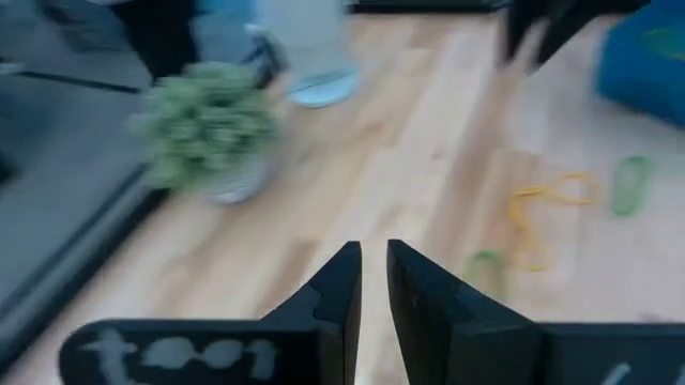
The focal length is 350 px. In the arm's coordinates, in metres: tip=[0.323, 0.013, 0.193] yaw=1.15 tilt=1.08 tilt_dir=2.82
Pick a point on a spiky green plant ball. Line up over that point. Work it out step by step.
Spiky green plant ball: at (206, 124)
Spot straight below the gripper: below the image
Error right in the image: about -0.159 m
Error up in the image: about 0.207 m
Image right, in the arm's axes = (cos(yaw), sin(yaw)) = (cos(1.15), sin(1.15)) = (0.408, 0.913)
Image up, in the arm's axes = (-sin(yaw), cos(yaw)) = (-0.913, 0.408)
Move = error right * image right + error up * image up = -0.159 * (0.408, 0.913) + 0.207 * (-0.913, 0.408) = (-0.254, -0.061) m
Target = tip + move = (0.323, 0.013) + (-0.254, -0.061) = (0.069, -0.048) m
Distance to move = sqrt((-0.254)^2 + (-0.061)^2) = 0.261 m
Lined up already (within 0.02 m)? 0.261 >= 0.02, so no
